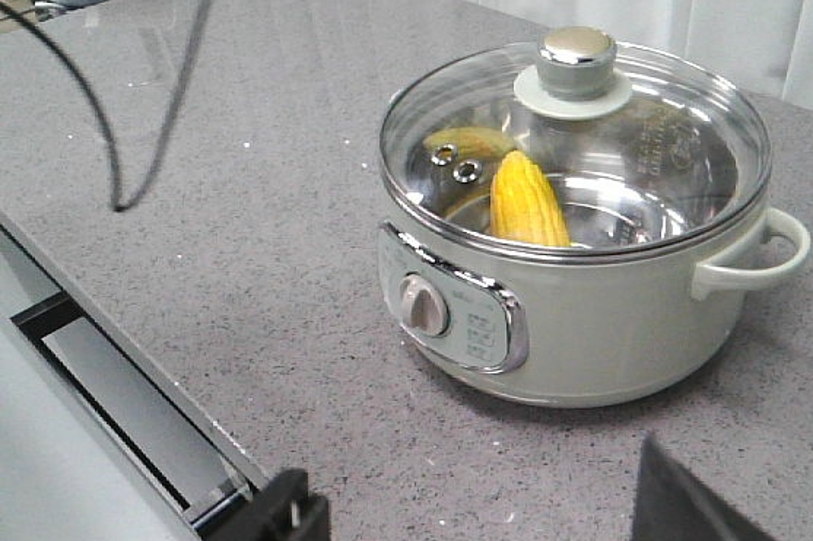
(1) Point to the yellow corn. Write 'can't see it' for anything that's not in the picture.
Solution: (526, 201)
